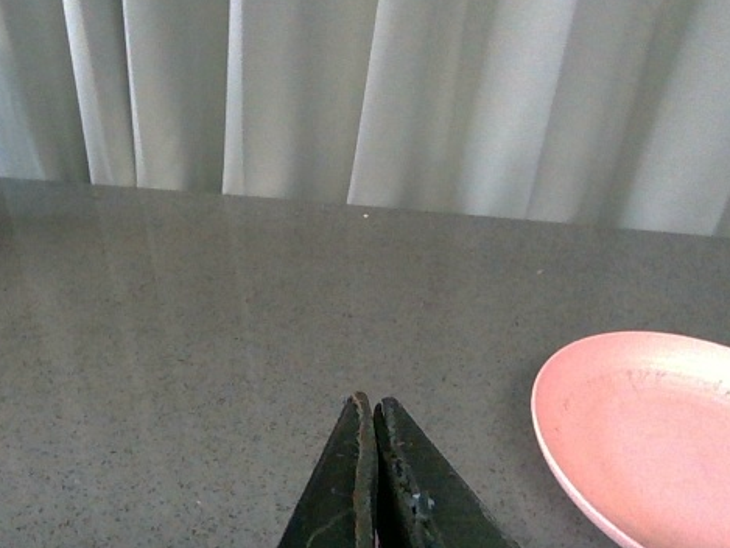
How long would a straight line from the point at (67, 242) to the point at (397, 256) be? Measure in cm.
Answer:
about 35.2 cm
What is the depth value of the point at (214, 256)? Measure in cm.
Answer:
about 63.0 cm
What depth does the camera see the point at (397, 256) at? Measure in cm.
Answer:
about 64.7 cm
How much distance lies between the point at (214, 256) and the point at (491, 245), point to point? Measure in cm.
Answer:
about 29.3 cm
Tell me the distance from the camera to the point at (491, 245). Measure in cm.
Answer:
about 67.8 cm
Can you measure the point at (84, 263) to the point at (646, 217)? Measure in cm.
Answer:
about 61.8 cm
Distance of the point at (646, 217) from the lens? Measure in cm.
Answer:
about 73.4 cm
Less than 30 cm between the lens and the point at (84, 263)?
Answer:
no
